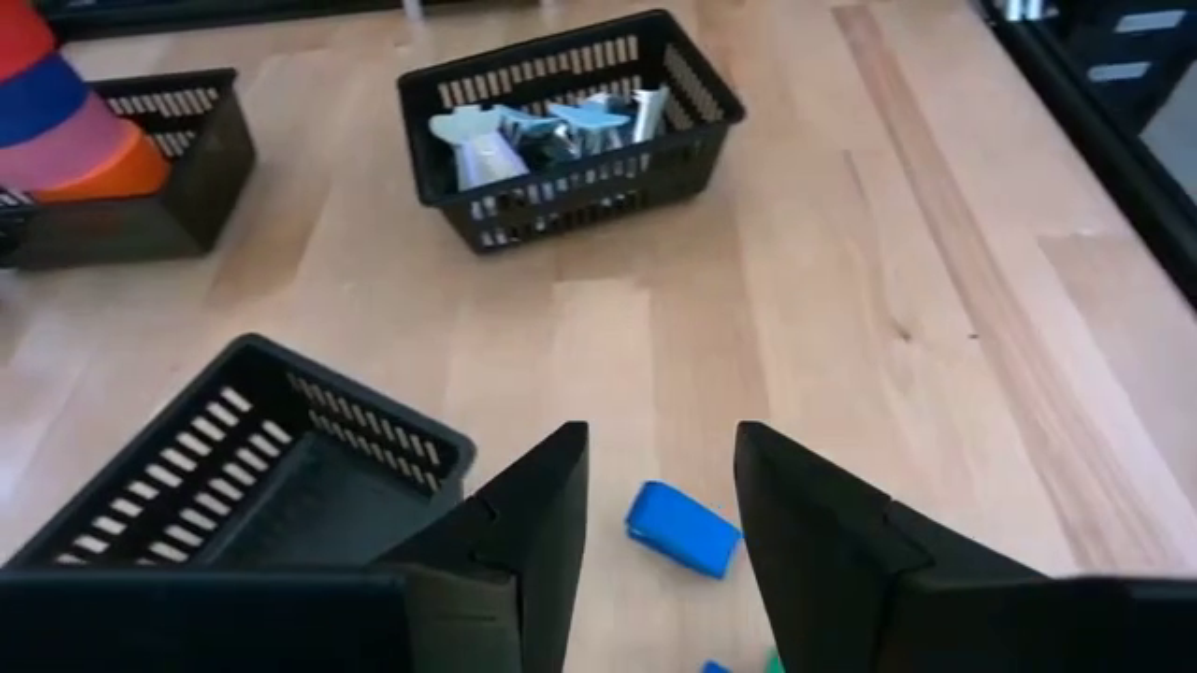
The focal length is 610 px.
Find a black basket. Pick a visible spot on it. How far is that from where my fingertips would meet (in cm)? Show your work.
Where the fingertips would meet: at (660, 449), depth ≈ 11.0 cm
Black basket: at (625, 55), depth ≈ 34.9 cm
Forward = object depth - fingertip depth = 34.9 - 11.0 = 23.9 cm
Right of the fingertips ≈ 0.3 cm
Down from the fingertips ≈ -18.6 cm
Total distance = √(forward² + right² + down²) = √(23.9² + 0.3² + (-18.6)²) = 30.3 cm
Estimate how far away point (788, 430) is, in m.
0.248
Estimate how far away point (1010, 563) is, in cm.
6.1
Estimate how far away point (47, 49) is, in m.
0.280
